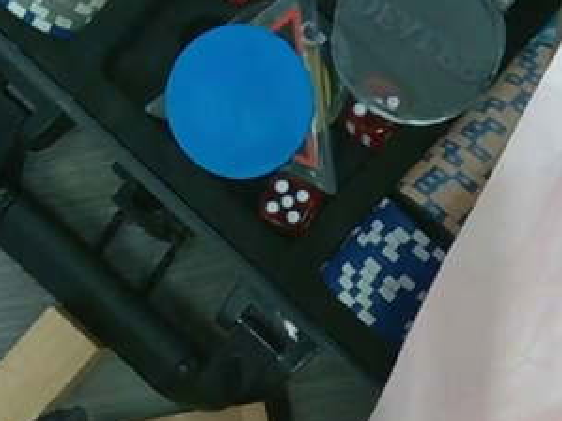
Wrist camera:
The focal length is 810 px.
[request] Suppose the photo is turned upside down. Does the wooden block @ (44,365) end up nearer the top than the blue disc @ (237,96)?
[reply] yes
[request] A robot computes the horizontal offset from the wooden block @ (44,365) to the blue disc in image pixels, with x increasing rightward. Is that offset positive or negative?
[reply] positive
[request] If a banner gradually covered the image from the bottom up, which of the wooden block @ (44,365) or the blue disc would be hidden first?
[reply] the wooden block
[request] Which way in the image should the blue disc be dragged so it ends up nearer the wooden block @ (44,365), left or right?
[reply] left
